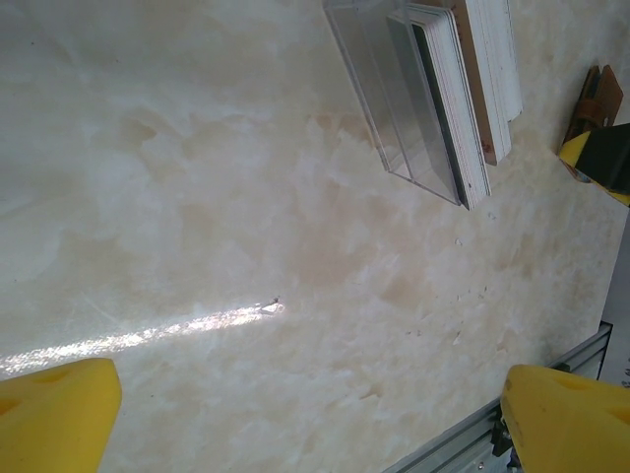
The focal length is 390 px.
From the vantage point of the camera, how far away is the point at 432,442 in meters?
0.371

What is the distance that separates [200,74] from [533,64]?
11.98 inches

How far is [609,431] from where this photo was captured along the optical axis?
0.062 metres

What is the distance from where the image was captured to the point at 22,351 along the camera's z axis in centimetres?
14.8

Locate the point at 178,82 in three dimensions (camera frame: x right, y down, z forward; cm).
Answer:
(-5.4, -6.6, 16.1)

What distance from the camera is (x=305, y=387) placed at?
0.248 meters

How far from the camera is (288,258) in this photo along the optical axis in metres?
0.217

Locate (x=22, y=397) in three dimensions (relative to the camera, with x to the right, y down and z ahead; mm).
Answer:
(-53, 29, 71)

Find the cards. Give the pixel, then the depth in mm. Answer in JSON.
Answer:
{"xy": [447, 108], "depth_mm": 155}

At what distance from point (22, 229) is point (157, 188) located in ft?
0.166

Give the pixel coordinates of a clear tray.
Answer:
[379,88]

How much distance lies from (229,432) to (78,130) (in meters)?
0.172

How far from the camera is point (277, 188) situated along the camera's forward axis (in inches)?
7.96

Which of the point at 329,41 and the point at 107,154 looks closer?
the point at 107,154

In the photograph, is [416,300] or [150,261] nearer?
[150,261]

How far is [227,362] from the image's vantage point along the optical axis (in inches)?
8.15

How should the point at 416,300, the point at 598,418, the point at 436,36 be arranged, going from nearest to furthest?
the point at 598,418, the point at 436,36, the point at 416,300

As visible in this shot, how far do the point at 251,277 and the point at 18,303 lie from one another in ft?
0.327

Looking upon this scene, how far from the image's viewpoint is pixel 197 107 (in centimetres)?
16.8
